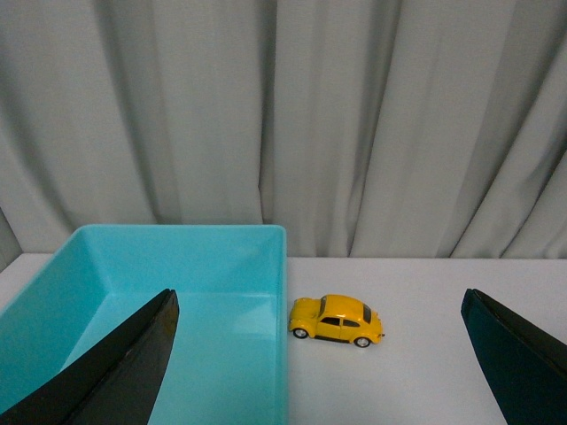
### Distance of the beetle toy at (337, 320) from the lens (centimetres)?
38.5 centimetres

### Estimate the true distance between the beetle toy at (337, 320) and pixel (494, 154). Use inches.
11.4 inches

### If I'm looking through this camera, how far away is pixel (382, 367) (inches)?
14.7 inches

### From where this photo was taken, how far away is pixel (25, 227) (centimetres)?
50.8 centimetres

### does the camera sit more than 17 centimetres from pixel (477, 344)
no

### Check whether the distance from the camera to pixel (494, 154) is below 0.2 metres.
no

